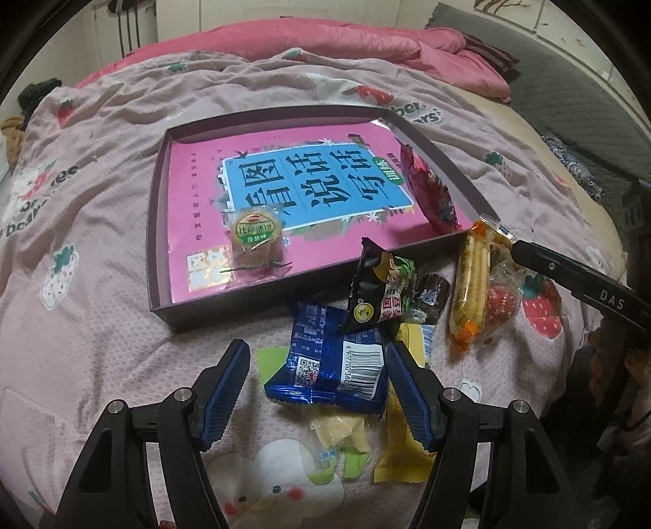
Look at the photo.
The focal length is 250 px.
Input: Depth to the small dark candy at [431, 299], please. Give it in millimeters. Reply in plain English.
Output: From the viewpoint of this photo, the small dark candy at [431, 299] is 162 mm away.
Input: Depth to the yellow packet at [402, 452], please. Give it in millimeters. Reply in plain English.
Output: From the viewpoint of this photo, the yellow packet at [402, 452] is 110 mm away.
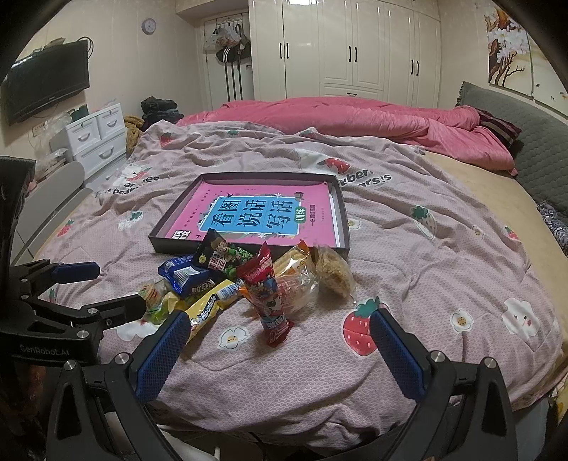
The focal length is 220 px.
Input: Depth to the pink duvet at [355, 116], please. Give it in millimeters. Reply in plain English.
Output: From the viewpoint of this photo, the pink duvet at [355, 116] is 728 mm away.
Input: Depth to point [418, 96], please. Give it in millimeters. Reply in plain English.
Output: From the viewpoint of this photo, point [418, 96] is 1823 mm away.
